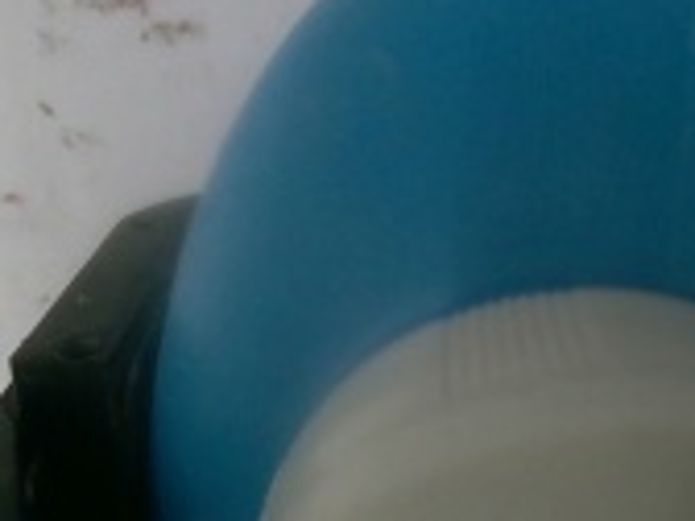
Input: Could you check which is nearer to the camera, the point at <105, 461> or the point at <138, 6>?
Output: the point at <105, 461>
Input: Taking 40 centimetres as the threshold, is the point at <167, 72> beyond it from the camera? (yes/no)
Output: no
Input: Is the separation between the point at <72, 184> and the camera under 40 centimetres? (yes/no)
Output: yes
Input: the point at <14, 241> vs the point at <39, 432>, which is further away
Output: the point at <14, 241>
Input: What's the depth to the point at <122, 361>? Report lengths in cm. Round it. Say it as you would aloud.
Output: nine centimetres
